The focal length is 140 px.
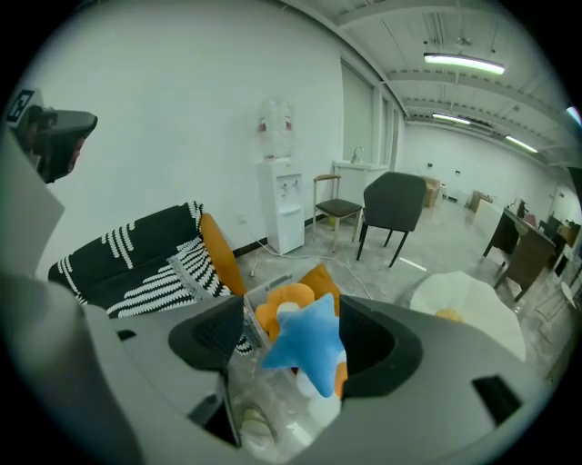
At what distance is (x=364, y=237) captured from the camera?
3.485ft

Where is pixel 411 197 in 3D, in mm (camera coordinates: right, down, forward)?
(750, -207, 673)

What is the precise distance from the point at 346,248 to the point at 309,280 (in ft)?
2.66

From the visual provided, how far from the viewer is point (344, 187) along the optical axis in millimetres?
1708

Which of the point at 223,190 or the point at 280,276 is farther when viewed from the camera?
the point at 223,190

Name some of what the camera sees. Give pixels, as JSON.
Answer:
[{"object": "blue star pillow", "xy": [306, 350]}]

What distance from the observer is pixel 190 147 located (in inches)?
28.52

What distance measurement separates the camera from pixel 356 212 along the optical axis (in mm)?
1209

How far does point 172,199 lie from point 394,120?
5039mm

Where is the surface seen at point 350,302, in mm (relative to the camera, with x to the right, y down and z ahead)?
(38, 45, 76)

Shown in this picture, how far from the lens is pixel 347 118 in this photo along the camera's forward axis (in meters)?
1.75

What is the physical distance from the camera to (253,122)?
2.964ft

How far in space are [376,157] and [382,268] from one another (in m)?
2.69

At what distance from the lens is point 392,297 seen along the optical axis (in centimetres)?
81.9

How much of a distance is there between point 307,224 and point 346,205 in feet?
2.07

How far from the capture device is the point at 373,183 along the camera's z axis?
76.4 centimetres

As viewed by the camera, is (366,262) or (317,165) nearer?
(366,262)

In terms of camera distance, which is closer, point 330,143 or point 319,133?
point 319,133
